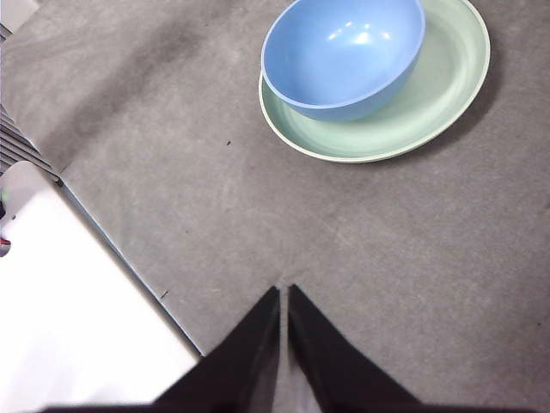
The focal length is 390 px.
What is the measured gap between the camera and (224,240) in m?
0.349

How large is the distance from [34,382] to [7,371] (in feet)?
0.130

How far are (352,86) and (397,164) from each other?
9.3 cm

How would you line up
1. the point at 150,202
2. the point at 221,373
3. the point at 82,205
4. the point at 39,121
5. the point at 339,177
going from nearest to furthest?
the point at 221,373 → the point at 339,177 → the point at 150,202 → the point at 82,205 → the point at 39,121

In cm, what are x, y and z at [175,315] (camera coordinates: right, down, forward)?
(-9.2, 9.5, 33.6)

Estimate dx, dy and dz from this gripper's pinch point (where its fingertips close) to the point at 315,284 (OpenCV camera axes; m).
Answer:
(0.026, 0.033, 0.183)

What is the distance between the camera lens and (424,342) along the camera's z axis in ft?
0.873

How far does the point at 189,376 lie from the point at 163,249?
1.005 feet

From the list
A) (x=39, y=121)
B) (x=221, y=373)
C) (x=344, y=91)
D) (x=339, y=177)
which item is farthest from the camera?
(x=39, y=121)

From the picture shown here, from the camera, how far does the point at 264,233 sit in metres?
0.338

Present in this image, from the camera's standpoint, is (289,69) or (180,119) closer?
(289,69)

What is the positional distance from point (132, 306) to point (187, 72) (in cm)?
26.5

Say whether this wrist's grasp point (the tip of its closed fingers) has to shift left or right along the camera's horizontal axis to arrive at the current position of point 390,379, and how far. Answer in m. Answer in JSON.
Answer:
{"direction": "right", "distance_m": 0.020}

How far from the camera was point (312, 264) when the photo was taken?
31.3cm

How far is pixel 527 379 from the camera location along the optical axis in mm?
240

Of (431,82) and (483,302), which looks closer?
(483,302)

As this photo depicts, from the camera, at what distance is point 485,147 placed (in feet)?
0.993

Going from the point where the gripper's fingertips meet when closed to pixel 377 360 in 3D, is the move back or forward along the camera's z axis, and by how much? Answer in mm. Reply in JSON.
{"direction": "forward", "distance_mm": 148}

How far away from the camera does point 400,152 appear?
30.3cm

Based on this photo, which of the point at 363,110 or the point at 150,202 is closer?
the point at 363,110

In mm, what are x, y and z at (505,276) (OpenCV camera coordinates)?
(152, 48, 265)

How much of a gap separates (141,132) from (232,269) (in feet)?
0.677

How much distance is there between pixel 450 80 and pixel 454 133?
4.8 centimetres

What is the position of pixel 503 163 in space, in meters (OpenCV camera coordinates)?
(0.167, -0.031, 0.294)

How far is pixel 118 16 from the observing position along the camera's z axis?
1.768 feet

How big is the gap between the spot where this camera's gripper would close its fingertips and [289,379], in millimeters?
190

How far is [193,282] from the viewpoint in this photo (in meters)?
0.342
